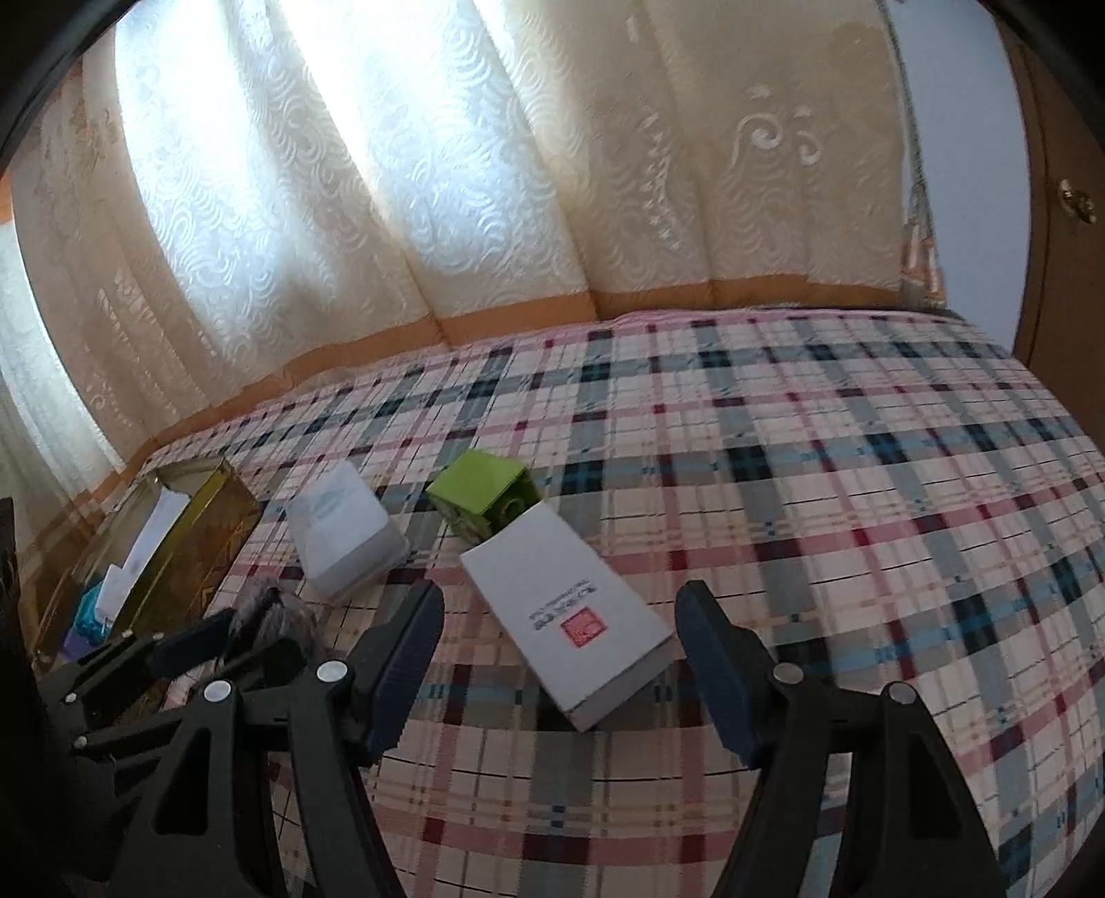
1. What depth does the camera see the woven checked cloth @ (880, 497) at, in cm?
15.8 centimetres
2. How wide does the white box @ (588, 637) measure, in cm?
3.9 centimetres
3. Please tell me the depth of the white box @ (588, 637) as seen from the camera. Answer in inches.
4.8 inches
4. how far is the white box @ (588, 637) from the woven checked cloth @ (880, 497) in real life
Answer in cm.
15.3 centimetres
